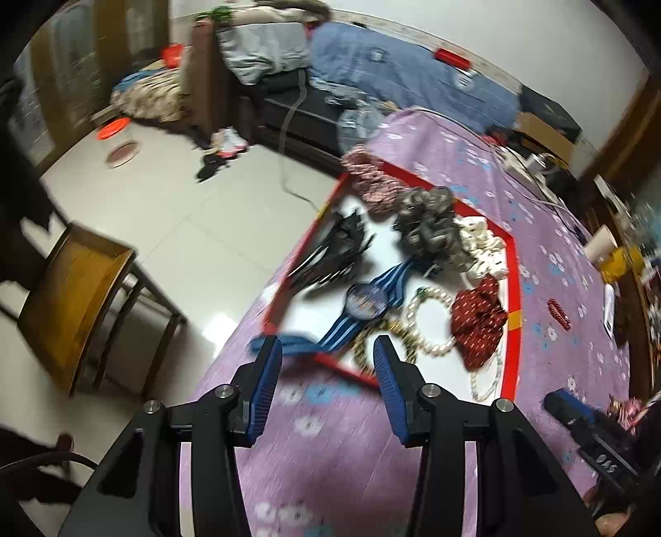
Depth to the spot at (235, 72), please.
A. 61.9 cm
B. 99.4 cm
B. 99.4 cm
Depth to the spot at (426, 93), please.
A. 224.0 cm
B. 115.9 cm
B. 115.9 cm
Depth to the spot at (501, 216), please.
A. 63.6 cm
B. 37.5 cm
B. 37.5 cm
Depth to the spot at (432, 229), please.
A. 100.2 cm
B. 22.1 cm
C. 60.5 cm
D. 36.6 cm
B. 22.1 cm
Depth to the spot at (459, 348), please.
A. 5.2 cm
B. 11.0 cm
C. 23.1 cm
C. 23.1 cm
Depth to the spot at (248, 227), please.
A. 118.2 cm
B. 74.3 cm
C. 46.7 cm
D. 188.0 cm
A. 118.2 cm
